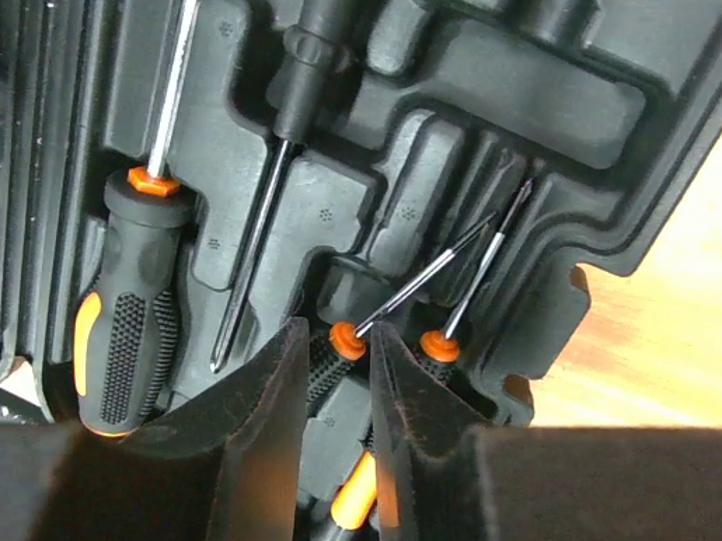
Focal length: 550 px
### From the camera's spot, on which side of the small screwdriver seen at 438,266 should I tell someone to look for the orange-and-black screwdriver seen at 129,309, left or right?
Left.

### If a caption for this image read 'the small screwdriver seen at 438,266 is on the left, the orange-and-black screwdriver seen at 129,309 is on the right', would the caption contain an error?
Yes.

